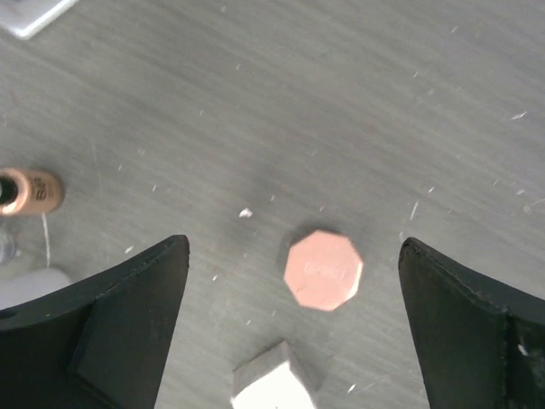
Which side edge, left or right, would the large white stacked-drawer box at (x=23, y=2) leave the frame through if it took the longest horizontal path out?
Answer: Right
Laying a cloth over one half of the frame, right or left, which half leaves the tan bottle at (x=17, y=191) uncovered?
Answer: Right
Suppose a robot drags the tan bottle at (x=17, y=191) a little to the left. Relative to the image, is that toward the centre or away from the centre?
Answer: Away from the centre
